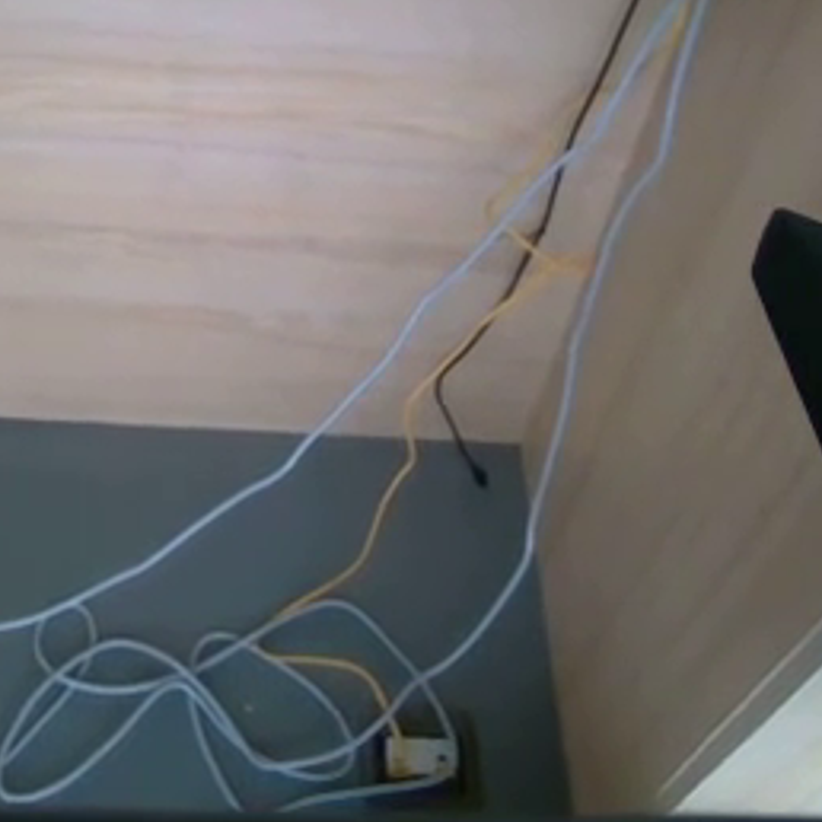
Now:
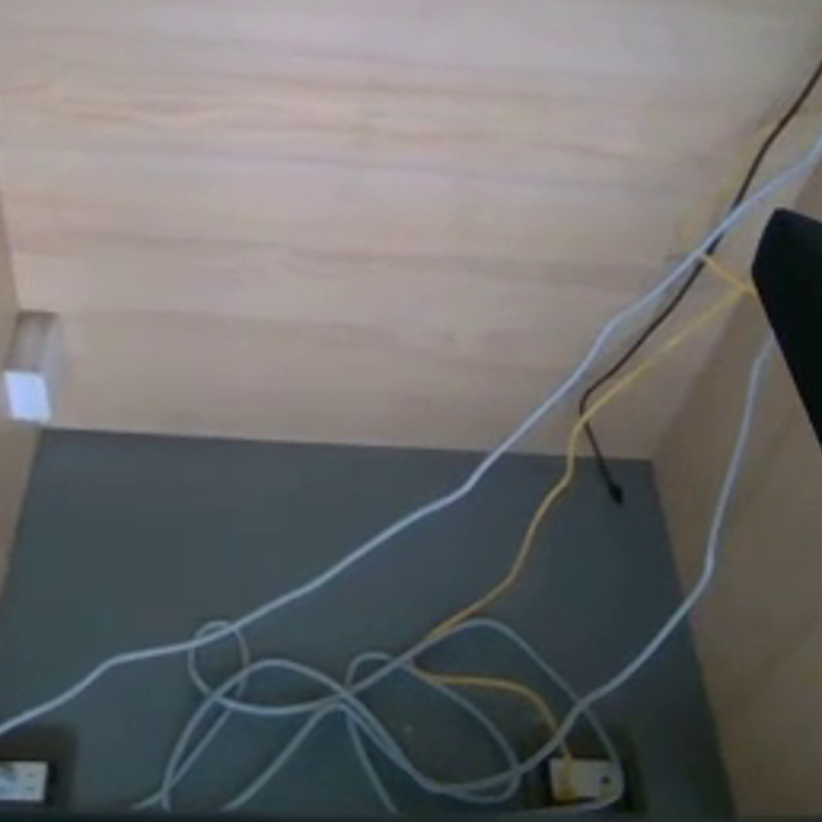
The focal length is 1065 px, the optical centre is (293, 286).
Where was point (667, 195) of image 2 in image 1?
[490, 175]
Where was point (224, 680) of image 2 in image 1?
[68, 659]
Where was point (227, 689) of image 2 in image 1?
[70, 668]
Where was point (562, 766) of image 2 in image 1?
[397, 744]
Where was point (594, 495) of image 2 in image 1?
[453, 479]
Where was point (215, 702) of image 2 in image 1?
[56, 681]
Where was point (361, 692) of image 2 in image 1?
[203, 672]
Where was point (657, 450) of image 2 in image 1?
[525, 434]
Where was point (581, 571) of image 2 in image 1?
[437, 555]
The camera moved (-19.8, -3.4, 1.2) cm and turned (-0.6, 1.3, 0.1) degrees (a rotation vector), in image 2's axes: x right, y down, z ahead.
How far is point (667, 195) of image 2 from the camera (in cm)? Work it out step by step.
Same point in image 1: (490, 175)
Lens distortion: small
With the camera's turn undone = (490, 175) rotated by (0.6, -1.3, -0.1) degrees = (465, 164)
Parallax in x = 465 - 667 = -202 px
Pixels from centre = 465 - 293 = 172 px
Depth = (focal length · move right - pixels from centre · move ahead) / parallax = (1065 · (-19.8) - 172 · 1.2) / (-202) = (-21087 - 206.4) / (-202) = -21293.4 / (-202) = 105.4 cm
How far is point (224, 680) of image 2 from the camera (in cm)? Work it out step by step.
Same point in image 1: (68, 659)
Lens distortion: small
With the camera's turn undone = (68, 659) rotated by (0.6, -1.3, -0.1) degrees = (44, 649)
Parallax in x = 44 - 224 = -180 px
Pixels from centre = 44 - 293 = -249 px
Depth = (focal length · move right - pixels from centre · move ahead) / parallax = (1065 · (-19.8) - (-249) · 1.2) / (-180) = (-21087 - (-298.8)) / (-180) = -20788.2 / (-180) = 115.5 cm
